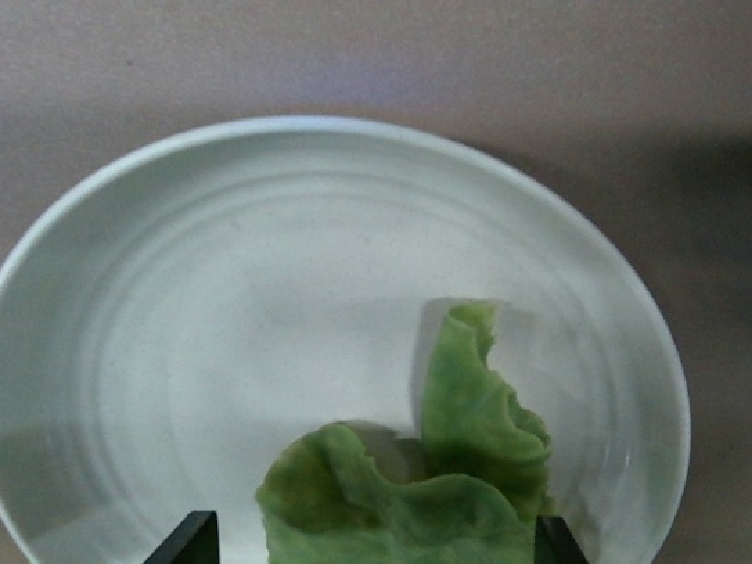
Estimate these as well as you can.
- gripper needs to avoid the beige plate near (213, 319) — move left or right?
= right
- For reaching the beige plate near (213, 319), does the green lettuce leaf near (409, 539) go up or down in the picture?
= up
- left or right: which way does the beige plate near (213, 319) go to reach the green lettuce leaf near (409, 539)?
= right
